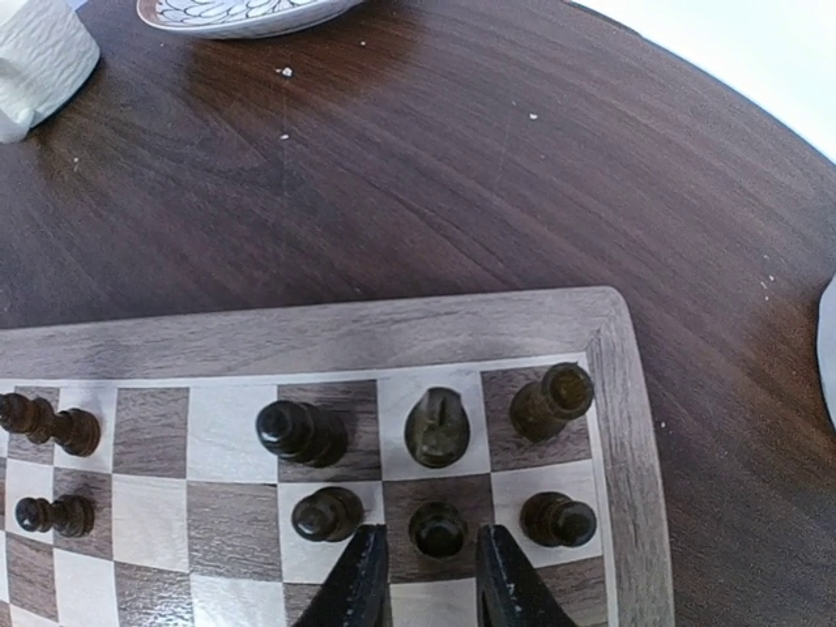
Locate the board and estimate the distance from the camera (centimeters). column 327, row 333, 13.4 cm
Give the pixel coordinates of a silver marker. Not visible.
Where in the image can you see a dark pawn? column 438, row 528
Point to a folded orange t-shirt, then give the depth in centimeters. Not in view.
